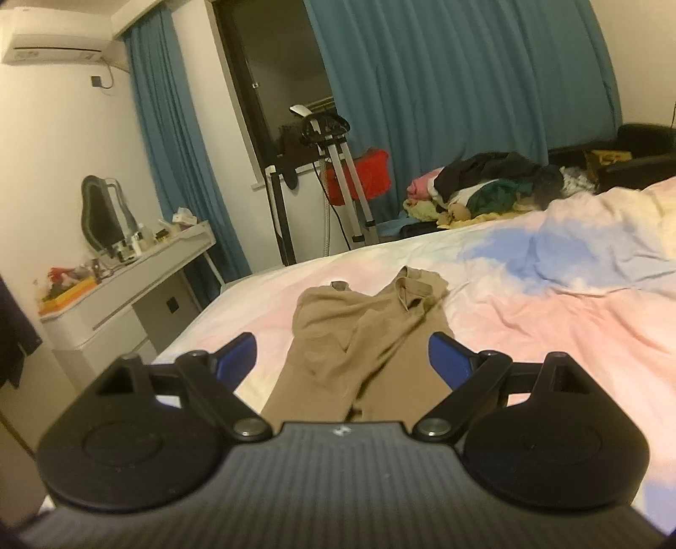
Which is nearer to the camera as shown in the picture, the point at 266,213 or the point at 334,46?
the point at 334,46

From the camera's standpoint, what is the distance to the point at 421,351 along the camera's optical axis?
0.376m

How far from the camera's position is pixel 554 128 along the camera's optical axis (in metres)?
1.358

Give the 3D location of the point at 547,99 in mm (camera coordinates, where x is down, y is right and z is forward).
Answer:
(-918, 1142, 1303)

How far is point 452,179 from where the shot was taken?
125.1 centimetres

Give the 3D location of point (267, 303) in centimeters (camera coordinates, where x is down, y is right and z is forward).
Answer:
(8.7, -16.5, 66.4)

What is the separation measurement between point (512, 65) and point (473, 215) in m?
0.964

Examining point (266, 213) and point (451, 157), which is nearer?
point (451, 157)

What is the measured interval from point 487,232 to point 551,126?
134.1cm

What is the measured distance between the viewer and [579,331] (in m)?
0.318

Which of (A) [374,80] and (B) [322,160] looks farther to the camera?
(A) [374,80]

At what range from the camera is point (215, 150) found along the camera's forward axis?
1852 mm

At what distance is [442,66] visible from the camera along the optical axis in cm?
138.1

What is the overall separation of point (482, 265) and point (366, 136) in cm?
126.8

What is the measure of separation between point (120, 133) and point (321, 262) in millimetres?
1855

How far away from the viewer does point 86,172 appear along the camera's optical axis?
1309mm

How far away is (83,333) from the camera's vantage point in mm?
882

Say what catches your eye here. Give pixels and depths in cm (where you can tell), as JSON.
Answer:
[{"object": "mirror", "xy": [103, 216]}, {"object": "exercise machine", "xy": [320, 139], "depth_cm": 113.8}, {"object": "bed", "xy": [528, 320], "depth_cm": 37.8}, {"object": "white dresser", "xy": [126, 304], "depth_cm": 114.2}]
